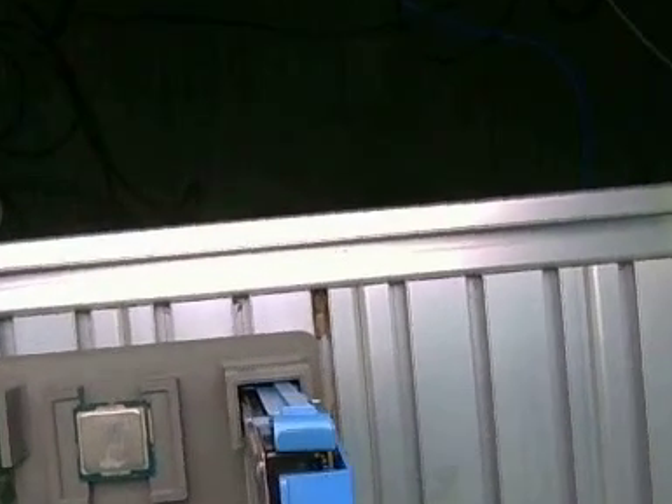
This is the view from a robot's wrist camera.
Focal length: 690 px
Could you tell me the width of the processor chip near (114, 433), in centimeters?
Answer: 3.4 centimeters
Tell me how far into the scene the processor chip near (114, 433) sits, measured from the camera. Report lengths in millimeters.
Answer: 327 millimeters
